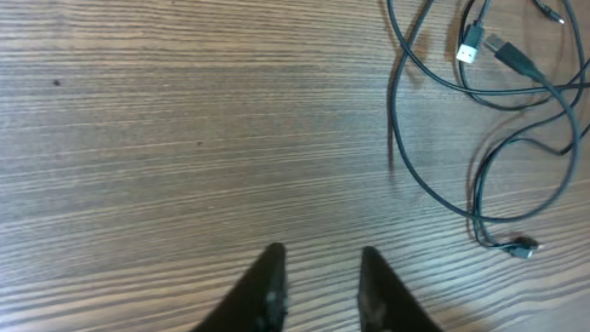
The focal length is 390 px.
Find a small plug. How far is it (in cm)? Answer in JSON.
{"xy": [474, 35], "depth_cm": 33.1}
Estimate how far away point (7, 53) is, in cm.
19.6
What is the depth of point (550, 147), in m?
0.40
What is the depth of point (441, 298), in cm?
35.8
